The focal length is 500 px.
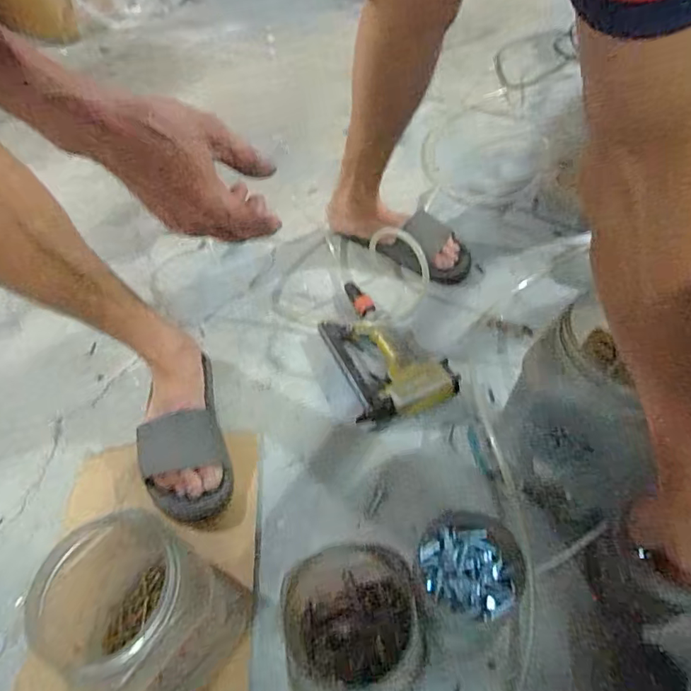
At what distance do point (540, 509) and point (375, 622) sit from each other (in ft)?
0.813

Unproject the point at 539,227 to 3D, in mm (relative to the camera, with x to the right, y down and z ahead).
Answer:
(345, -211, 885)

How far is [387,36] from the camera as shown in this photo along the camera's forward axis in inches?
21.56

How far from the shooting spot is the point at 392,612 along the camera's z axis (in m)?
0.395

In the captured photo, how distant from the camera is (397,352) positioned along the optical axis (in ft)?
2.334

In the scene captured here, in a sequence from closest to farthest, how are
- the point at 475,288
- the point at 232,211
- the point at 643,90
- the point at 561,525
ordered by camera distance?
1. the point at 643,90
2. the point at 232,211
3. the point at 561,525
4. the point at 475,288

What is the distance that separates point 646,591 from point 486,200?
707 mm

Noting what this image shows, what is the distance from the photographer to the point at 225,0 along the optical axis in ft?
6.926

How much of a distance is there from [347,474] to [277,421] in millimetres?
124

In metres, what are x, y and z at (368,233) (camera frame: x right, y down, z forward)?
(0.038, -0.185, 0.819)

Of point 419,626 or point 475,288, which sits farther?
point 475,288

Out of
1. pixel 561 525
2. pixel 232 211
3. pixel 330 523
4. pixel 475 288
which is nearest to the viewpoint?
pixel 232 211

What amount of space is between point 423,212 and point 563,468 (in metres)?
0.531

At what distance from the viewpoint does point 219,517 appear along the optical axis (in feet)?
1.949

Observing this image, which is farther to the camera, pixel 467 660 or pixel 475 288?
pixel 475 288

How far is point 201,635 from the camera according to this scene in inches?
20.26

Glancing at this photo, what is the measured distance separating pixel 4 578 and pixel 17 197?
1.441 ft

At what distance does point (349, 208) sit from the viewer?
0.823 m

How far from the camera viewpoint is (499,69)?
1.316 meters

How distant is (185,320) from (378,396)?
1.143ft

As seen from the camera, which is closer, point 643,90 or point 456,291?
point 643,90

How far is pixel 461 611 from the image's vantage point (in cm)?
42.3

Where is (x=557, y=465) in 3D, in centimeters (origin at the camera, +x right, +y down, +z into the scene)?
(21.1, 11.9, 50.0)
